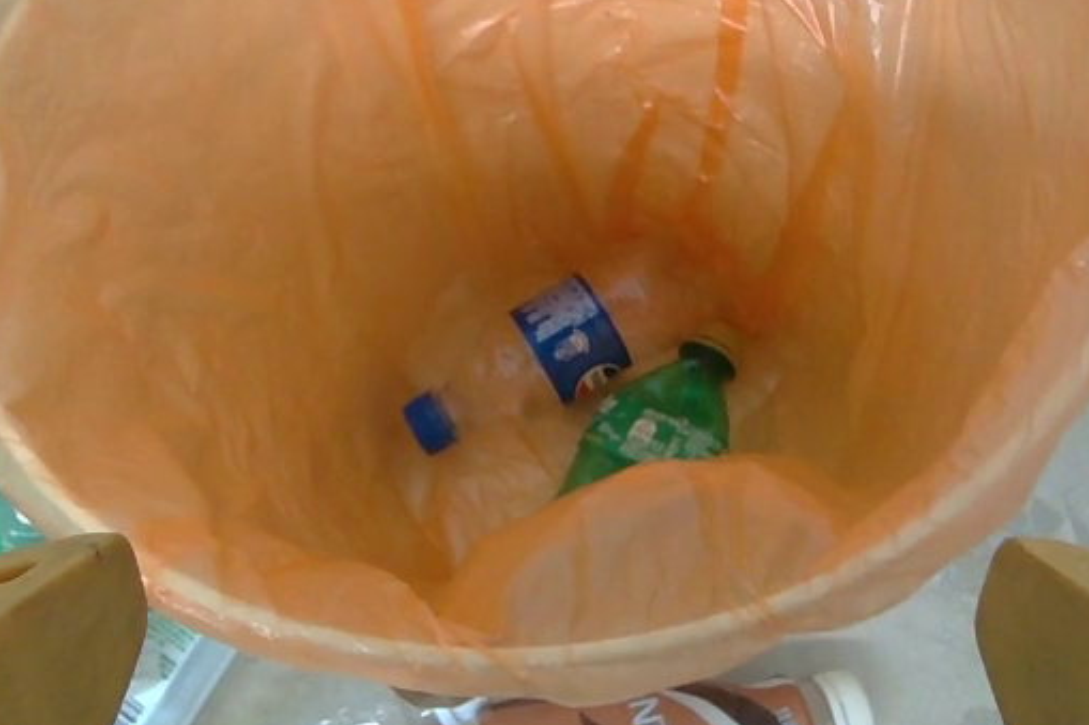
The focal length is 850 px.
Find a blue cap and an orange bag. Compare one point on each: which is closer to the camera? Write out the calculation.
Blue cap: pixel (426, 418), depth: about 42.1 cm
Orange bag: pixel (360, 41), depth: about 31.7 cm
Depths: 31.7 < 42.1
Closer: orange bag
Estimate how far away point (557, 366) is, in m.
0.415
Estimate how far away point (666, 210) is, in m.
0.428
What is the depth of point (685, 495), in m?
0.152
